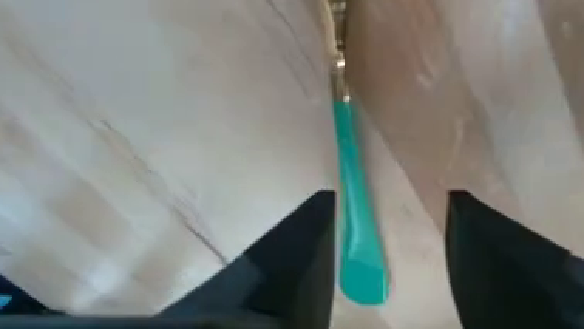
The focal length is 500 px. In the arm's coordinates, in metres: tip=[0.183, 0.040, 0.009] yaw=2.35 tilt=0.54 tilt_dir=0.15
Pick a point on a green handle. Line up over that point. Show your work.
Green handle: pixel (349, 196)
Going straight down, the gripper lands at: (416, 147)
Offset right in the image ≈ -0.015 m
Offset up in the image ≈ -0.021 m
Image right, in the arm's axes = (cos(yaw), sin(yaw)) = (cos(2.35), sin(2.35)) = (-0.703, 0.711)
Image up, in the arm's axes = (-sin(yaw), cos(yaw)) = (-0.711, -0.703)
Move = offset right × image right + offset up × image up = -0.015 × (-0.703, 0.711) + (-0.021) × (-0.711, -0.703) = (0.025, 0.004) m
New position = tip + move = (0.183, 0.040) + (0.025, 0.004) = (0.208, 0.044) m
Distance to move = √(0.025² + 0.004²) = 0.025 m
Lined up already (within 0.02 m)? 0.025 ≥ 0.02, so no
